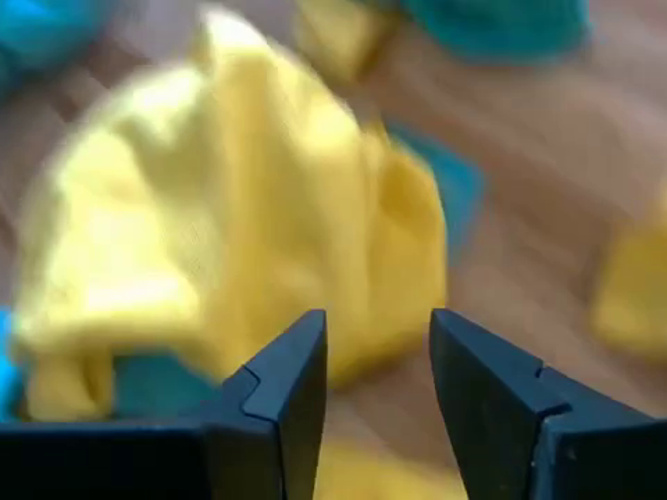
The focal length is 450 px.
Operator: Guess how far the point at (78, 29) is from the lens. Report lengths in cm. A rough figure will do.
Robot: The point at (78, 29) sits about 38 centimetres away.
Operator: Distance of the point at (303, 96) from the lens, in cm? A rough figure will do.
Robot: About 22 centimetres from the camera.
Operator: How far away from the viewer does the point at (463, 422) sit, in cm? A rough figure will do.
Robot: 8 centimetres, roughly.
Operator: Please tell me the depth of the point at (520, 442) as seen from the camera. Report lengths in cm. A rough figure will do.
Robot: The point at (520, 442) sits about 6 centimetres away.
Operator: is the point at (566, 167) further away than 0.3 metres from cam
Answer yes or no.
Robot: no
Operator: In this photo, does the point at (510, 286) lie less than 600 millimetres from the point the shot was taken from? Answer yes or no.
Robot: yes
